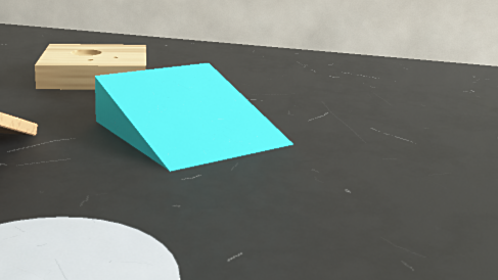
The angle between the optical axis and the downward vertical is 70 degrees.
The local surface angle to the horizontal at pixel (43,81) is 90 degrees.
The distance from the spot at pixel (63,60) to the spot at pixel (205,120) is 13.4 centimeters.
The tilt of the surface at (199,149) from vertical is 73 degrees.
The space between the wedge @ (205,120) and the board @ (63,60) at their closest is 4.7 centimeters.
